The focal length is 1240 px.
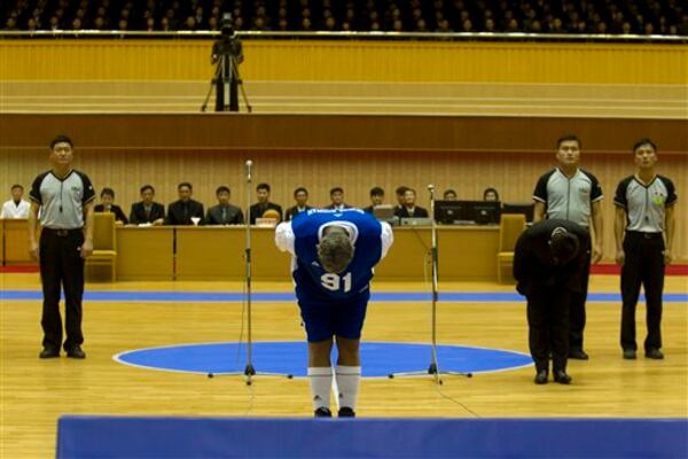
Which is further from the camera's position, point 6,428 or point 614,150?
point 614,150

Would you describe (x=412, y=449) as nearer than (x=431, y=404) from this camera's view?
Yes

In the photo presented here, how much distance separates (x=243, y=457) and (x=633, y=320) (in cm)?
742

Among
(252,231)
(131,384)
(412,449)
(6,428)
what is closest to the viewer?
(412,449)

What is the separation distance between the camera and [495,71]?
24422 mm

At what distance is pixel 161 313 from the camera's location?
49.9ft

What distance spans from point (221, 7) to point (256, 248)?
7.88m

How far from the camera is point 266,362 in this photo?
11.0 metres

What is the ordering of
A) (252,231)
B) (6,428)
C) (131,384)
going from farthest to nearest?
(252,231) > (131,384) > (6,428)

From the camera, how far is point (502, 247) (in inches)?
797

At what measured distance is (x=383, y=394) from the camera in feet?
30.1

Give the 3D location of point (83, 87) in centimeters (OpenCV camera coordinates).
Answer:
(-512, -278, 2434)

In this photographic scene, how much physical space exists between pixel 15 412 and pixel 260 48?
16801mm

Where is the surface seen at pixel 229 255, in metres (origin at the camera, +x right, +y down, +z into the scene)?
(-1.87, 0.42, 20.27)

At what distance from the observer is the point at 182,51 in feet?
80.2

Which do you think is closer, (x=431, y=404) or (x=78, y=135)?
(x=431, y=404)

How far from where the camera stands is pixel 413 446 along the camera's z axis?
450 centimetres

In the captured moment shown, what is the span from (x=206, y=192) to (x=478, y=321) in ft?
37.6

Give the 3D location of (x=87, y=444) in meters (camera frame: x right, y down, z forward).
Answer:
(-0.92, 0.77, 4.46)

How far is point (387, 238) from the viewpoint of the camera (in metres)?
6.48

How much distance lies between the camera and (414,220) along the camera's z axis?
20.2 meters

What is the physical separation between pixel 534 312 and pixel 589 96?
1517 cm

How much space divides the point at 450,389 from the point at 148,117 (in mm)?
15239
